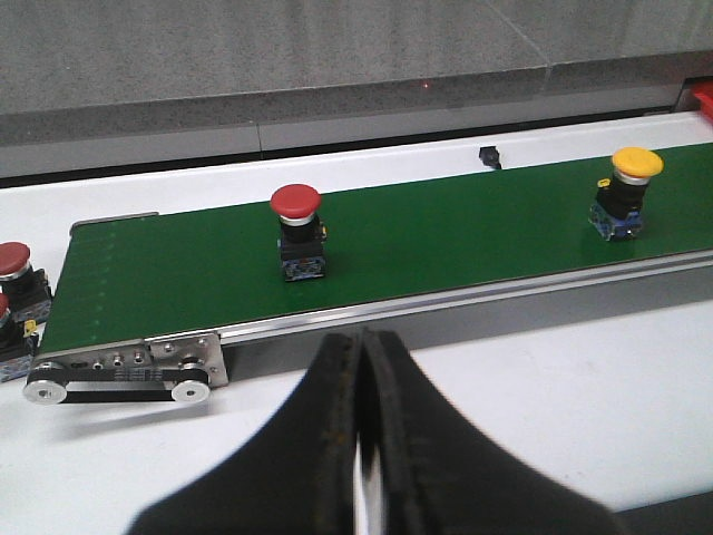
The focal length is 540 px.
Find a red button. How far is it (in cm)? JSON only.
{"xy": [293, 201], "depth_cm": 41.1}
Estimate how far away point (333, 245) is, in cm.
47.8
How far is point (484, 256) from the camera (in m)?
0.46
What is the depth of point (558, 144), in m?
0.72
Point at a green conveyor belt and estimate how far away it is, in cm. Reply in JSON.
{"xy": [154, 275], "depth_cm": 45.5}
